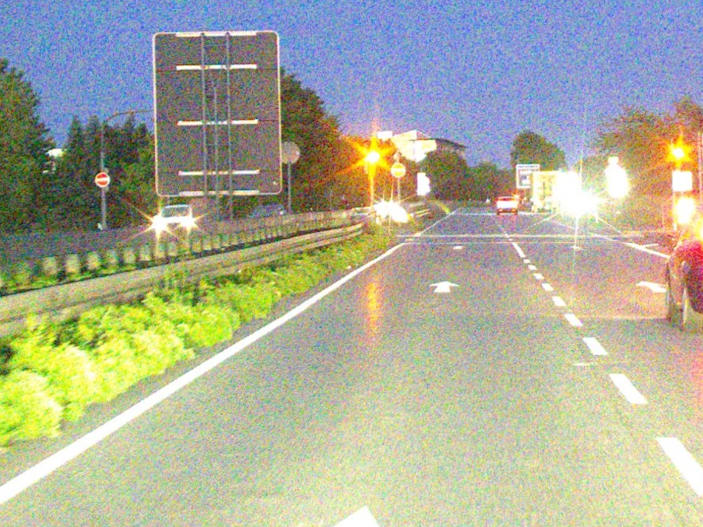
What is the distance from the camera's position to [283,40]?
2125 inches

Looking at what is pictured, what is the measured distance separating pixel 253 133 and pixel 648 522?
41597mm

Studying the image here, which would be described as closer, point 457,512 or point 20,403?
point 457,512

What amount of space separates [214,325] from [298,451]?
9825 mm

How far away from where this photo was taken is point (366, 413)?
62.0 ft

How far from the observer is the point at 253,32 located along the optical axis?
5390 cm

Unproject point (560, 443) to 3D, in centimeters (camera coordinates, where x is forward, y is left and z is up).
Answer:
(1670, -131, -112)

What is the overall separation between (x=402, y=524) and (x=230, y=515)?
866mm

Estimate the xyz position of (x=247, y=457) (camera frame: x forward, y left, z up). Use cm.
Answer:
(1569, 61, -113)

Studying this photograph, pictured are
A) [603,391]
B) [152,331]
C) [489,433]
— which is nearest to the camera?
[489,433]

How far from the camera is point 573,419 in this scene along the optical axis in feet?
60.7

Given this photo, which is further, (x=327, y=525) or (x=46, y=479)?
(x=46, y=479)

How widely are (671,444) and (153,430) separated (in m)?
3.40

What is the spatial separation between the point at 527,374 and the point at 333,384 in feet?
6.67

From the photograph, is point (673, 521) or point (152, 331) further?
point (152, 331)

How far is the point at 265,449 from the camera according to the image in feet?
53.6

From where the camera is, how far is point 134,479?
48.0 ft

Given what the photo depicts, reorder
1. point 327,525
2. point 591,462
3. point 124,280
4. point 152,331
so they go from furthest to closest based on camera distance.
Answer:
point 124,280 → point 152,331 → point 591,462 → point 327,525

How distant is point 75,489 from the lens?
14191 mm

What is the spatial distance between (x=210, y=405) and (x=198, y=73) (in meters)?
34.6

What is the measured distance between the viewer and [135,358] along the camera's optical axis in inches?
799

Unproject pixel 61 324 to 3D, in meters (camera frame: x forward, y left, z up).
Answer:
(21.62, 2.33, -0.48)

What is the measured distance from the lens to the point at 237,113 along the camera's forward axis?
53.9 m
